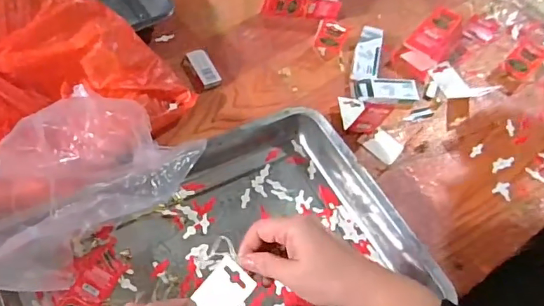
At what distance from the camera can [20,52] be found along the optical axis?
22.29 inches

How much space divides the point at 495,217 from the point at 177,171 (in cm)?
44.6

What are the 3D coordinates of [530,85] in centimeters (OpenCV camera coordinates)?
(40.0, -10.2, 86.1)

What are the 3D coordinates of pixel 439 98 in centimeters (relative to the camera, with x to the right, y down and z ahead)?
(25.1, -8.1, 81.2)

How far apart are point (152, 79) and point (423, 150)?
41.0 cm

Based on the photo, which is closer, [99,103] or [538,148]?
[99,103]

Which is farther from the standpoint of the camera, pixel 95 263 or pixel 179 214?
pixel 179 214

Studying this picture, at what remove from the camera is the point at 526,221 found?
2.359 ft

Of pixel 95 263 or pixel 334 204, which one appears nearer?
pixel 95 263

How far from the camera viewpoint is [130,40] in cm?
65.0

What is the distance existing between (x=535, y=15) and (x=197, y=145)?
663mm

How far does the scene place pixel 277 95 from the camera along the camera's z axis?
0.757 meters

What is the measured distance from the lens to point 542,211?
72.9cm

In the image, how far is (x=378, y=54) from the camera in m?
0.834

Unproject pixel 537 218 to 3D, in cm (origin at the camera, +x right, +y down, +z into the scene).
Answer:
(35.3, 9.4, 72.3)

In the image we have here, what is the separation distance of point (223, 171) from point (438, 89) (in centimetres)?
37.6

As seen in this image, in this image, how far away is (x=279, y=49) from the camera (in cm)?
81.1

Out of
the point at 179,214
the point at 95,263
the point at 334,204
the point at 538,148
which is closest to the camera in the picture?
the point at 95,263

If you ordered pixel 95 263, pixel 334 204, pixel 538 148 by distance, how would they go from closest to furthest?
pixel 95 263, pixel 334 204, pixel 538 148

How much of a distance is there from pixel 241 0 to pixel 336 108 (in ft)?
0.866

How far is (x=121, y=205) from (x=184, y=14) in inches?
15.79

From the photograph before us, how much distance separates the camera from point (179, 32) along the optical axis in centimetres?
78.7

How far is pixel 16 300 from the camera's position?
1.643ft
